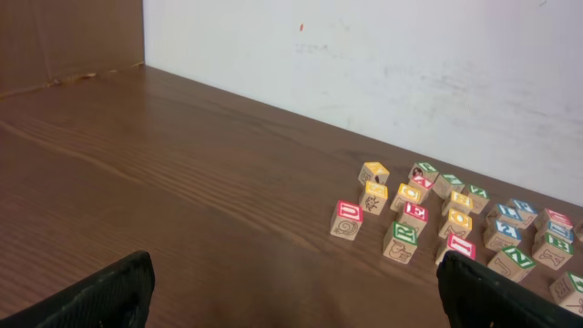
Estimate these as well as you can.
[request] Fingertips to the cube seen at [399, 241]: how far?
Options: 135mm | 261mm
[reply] 261mm
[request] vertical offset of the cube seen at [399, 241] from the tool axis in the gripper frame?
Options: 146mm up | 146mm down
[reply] 146mm down
